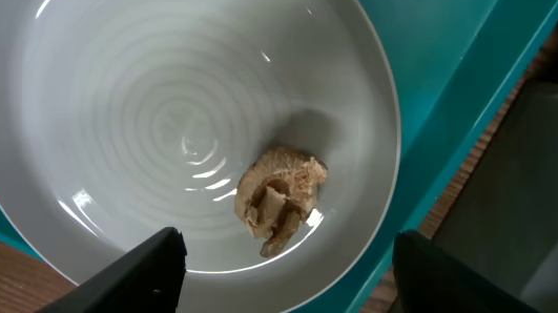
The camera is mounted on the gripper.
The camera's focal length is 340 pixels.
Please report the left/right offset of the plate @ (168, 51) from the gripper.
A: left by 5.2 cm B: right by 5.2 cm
A
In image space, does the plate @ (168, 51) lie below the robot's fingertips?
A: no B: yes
A
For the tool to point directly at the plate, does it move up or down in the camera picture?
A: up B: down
A
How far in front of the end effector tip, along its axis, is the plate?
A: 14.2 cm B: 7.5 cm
B
